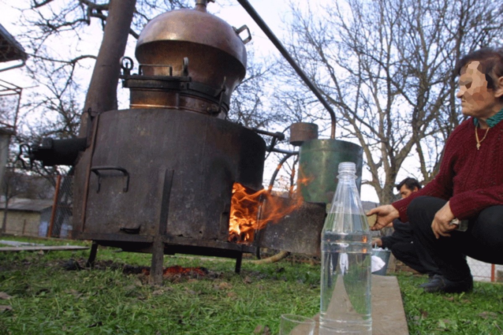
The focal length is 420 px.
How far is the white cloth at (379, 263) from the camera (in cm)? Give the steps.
Endpoints: (374, 255), (374, 272)
True size ≈ 21.1 cm
Size in pixels = 272 - 255 = 17 px
Depth = focal length × true size / size in pixels = 420 × 21.1 / 17 = 521.3 cm
